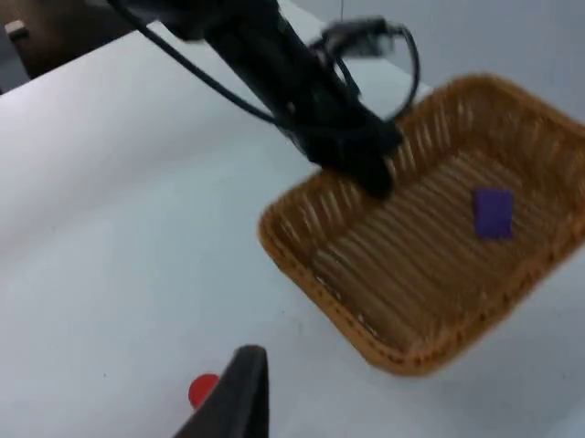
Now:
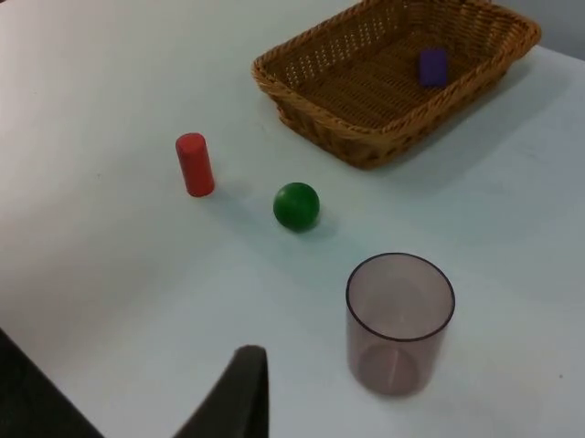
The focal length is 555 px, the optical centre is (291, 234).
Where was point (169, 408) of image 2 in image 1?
out of view
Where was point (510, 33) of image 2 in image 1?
out of view
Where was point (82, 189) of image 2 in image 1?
[86, 394]
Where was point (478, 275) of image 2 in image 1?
out of view
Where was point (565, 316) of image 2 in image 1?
out of view
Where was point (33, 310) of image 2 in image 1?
out of view
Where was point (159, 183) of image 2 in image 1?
[172, 400]
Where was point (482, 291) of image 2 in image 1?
out of view
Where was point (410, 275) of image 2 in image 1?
out of view
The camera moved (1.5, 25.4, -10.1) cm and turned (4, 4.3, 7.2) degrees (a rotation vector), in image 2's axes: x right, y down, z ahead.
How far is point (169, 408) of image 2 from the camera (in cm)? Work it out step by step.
Match in image 1: out of view, so can't triangulate
Depth by eye ~ 42.1 cm
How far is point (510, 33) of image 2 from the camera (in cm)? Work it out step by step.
Match in image 1: out of view, so can't triangulate
Depth by eye ~ 65.8 cm
